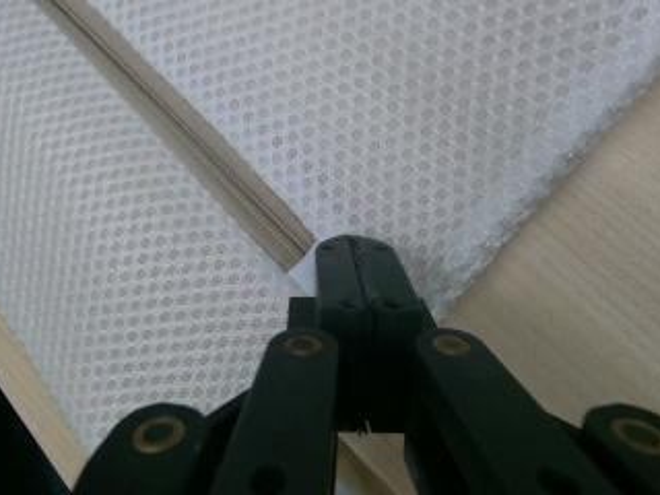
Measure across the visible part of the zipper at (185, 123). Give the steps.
Physical size ≈ 1.3 cm
Opposite edges: (165, 143), (198, 112)
Apparent size = √((198 − 165)² + (143 − 112)²) = 45 px
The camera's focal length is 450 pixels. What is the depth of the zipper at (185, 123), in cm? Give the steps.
Distance from the camera = focal length × physical size / apparent size = 450 × 1.3 / 45 = 13.0 cm
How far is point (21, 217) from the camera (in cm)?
14.2
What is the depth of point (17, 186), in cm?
14.3
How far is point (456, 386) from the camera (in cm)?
5.7
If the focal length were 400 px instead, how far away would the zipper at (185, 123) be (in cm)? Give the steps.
Distance from the camera = focal length × physical size / apparent size = 400 × 1.3 / 45 = 11.6 cm
